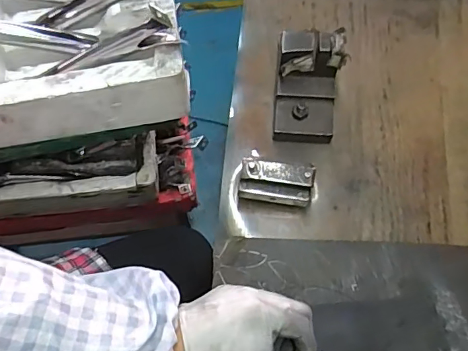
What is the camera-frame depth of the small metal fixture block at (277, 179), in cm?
47.5
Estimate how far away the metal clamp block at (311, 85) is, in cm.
50.2
